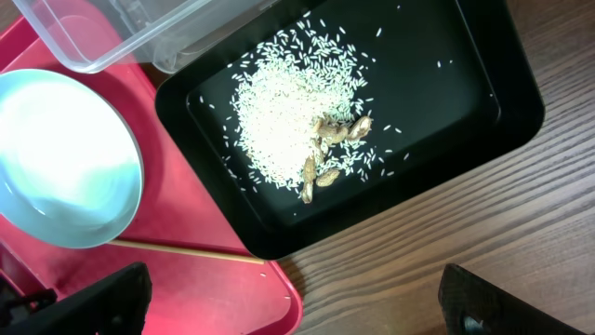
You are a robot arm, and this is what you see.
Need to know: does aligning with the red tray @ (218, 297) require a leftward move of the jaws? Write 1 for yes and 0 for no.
1

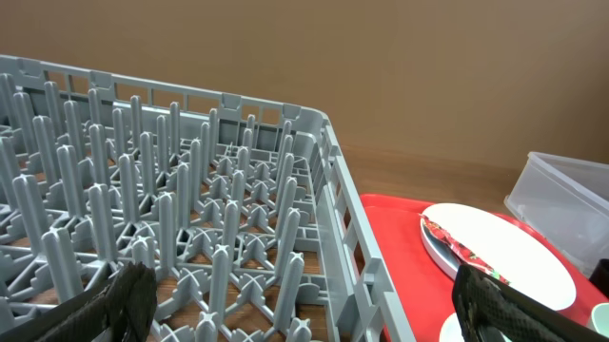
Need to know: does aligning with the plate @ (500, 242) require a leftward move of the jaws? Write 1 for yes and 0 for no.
0

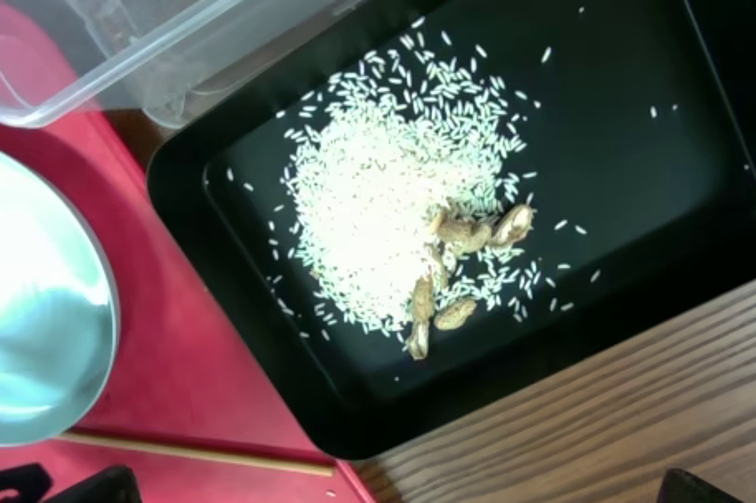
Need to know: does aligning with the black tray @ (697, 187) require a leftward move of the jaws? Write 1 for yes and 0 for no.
0

